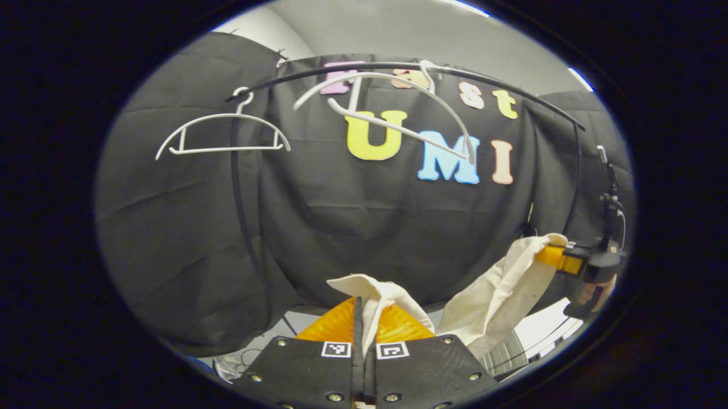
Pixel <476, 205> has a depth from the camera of 72.5 cm.
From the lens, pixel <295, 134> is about 81.4 cm away.
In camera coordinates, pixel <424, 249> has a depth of 81.0 cm.
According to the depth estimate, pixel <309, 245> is 90.9 cm from the camera.
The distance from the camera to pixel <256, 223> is 90.0 cm.
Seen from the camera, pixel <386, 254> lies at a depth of 84.7 cm.
